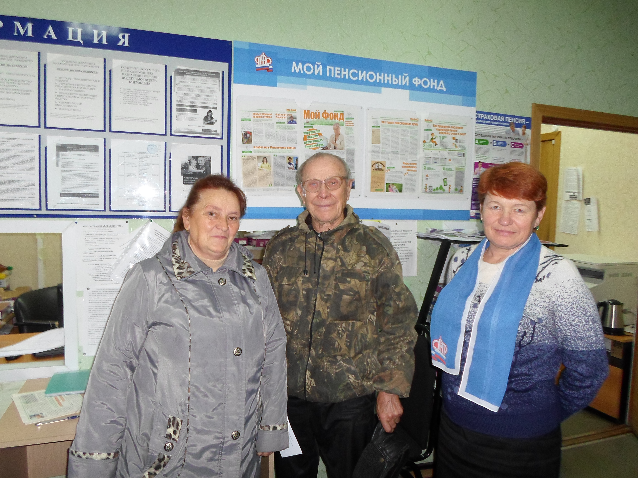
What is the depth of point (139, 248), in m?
2.00
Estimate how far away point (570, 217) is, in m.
4.15
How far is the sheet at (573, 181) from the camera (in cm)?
413.3
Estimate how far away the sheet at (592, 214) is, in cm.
395.3
